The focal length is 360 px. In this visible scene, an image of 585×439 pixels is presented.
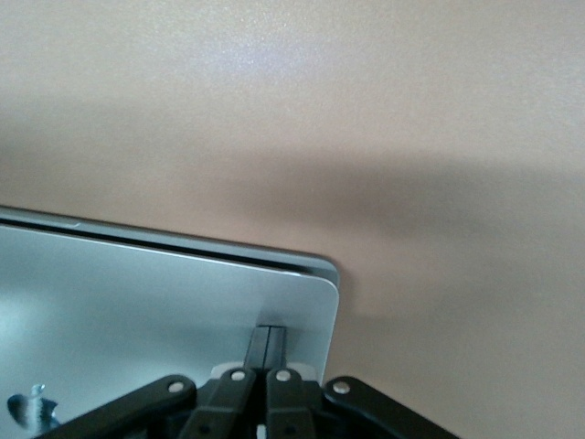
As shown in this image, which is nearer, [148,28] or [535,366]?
[148,28]

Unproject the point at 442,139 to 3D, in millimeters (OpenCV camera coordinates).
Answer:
(63, -35, 150)

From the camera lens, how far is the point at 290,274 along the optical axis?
16.1 cm

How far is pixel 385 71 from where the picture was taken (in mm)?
145

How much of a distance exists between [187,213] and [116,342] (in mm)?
77

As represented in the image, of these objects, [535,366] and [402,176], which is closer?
[402,176]

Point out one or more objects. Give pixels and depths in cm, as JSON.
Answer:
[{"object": "lid", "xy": [138, 293], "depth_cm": 16.7}]

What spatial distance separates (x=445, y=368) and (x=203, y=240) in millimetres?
140

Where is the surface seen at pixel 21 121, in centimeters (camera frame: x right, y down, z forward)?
(-12.5, -4.6, 16.0)

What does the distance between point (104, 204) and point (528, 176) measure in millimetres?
194

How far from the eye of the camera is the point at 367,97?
0.485 feet

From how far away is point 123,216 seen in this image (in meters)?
0.170

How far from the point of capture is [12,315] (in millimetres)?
174

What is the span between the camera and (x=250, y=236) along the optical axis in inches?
6.64

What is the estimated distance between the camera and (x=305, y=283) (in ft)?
0.537

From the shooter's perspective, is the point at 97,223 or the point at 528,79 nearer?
the point at 528,79

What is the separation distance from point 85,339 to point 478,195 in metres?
0.202

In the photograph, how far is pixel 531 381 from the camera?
182 mm
